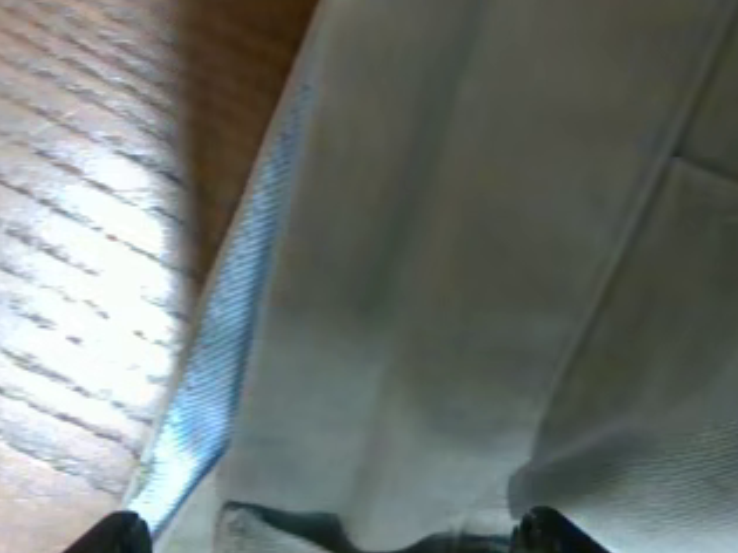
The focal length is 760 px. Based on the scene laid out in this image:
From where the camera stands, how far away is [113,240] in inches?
4.38

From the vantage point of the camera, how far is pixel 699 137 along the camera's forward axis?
106 mm

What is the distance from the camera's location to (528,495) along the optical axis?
5.06 inches

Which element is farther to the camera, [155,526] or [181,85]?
[155,526]

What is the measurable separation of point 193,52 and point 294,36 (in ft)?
0.045

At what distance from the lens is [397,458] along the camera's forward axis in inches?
4.94

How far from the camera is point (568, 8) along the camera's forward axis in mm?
100

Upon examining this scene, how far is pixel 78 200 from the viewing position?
109mm

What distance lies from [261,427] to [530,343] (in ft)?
0.147

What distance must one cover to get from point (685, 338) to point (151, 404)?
0.084m

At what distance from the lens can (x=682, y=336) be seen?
0.117 meters

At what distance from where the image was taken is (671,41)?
102mm

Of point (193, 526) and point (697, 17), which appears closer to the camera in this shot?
point (697, 17)

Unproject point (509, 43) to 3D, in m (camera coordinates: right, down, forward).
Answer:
(0.018, -0.031, 0.102)

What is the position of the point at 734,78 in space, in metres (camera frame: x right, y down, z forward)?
(0.049, -0.026, 0.103)

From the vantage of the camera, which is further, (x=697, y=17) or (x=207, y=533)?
(x=207, y=533)

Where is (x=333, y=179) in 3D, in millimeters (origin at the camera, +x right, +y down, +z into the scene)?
(-5, -14, 107)

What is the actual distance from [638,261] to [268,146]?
0.056 m

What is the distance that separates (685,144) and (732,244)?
0.017 meters

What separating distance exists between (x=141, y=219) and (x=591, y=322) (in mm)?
69

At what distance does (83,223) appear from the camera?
0.110m
